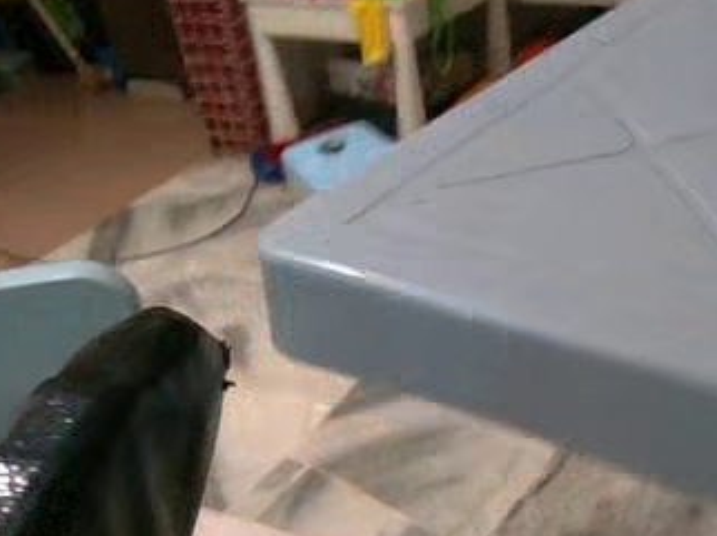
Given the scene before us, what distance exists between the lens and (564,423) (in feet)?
0.863

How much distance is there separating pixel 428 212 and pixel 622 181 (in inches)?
2.87

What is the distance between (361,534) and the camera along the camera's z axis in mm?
1243

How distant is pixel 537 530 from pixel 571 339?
39.82 inches

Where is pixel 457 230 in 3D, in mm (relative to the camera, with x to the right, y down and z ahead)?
(34, -12, 315)

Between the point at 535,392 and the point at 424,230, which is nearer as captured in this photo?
the point at 535,392

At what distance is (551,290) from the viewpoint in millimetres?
274

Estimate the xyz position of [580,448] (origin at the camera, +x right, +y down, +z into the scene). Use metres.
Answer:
(0.066, 0.054, 0.264)

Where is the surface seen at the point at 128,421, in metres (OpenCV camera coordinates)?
(-0.019, 0.013, 0.076)

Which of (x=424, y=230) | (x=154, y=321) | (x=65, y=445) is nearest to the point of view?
(x=65, y=445)

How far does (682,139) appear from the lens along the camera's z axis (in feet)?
1.187

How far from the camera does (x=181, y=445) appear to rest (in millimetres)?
88

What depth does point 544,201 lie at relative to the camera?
1.069 feet

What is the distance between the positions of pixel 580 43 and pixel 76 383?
44.8 centimetres

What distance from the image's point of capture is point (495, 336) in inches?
10.56

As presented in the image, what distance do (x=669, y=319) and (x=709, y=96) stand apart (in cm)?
18.4

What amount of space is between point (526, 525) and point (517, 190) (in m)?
0.959

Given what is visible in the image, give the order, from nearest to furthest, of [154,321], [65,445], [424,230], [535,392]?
[65,445] → [154,321] → [535,392] → [424,230]

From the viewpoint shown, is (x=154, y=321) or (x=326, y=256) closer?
(x=154, y=321)

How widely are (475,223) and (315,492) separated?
1.077 metres

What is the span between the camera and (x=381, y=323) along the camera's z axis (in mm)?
296

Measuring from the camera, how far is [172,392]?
0.085 metres

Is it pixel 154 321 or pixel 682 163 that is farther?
pixel 682 163
